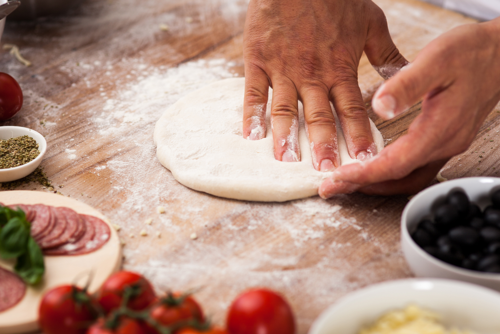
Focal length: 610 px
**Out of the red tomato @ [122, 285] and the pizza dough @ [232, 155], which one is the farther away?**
the pizza dough

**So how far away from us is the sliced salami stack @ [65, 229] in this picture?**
49.2 cm

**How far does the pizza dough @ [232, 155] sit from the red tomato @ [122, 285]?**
19.1 cm

